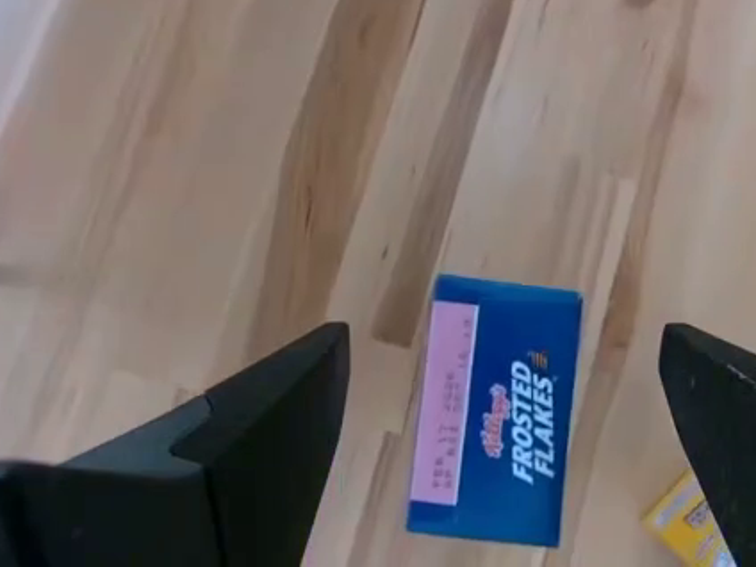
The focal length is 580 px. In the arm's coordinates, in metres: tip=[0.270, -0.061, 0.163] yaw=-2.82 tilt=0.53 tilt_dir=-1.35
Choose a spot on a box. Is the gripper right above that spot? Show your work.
Box: pixel (498, 435)
Spot straight below the gripper: (486, 352)
Offset right in the picture ≈ 0.003 m
Offset up in the picture ≈ -0.023 m
Picture right, in the arm's axes = (cos(yaw), sin(yaw)) = (cos(-2.82), sin(-2.82)) = (-0.949, -0.316)
Picture up, in the arm's axes = (-sin(yaw), cos(yaw)) = (0.316, -0.949)
Move = offset right × picture right + offset up × picture up = 0.003 × (-0.949, -0.316) + (-0.023) × (0.316, -0.949) = (-0.010, 0.021) m
New position = tip + move = (0.270, -0.061) + (-0.010, 0.021) = (0.260, -0.040) m
Length of the move = √((-0.010)² + 0.021²) = 0.023 m
Lined up (within 0.02 m)? 0.023 ≥ 0.02, so no
